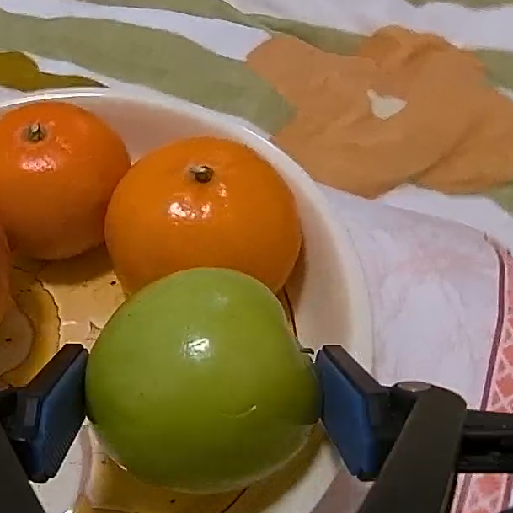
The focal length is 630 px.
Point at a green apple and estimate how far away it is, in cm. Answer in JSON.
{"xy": [200, 380], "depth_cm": 11.2}
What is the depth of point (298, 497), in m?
0.144
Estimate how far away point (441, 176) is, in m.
0.514
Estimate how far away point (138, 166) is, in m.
0.203
